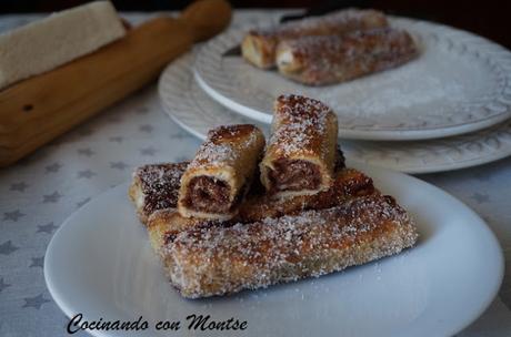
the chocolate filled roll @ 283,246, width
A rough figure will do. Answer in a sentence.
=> My estimate is 1in.
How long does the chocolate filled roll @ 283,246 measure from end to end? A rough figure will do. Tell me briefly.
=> Looks like 4in.
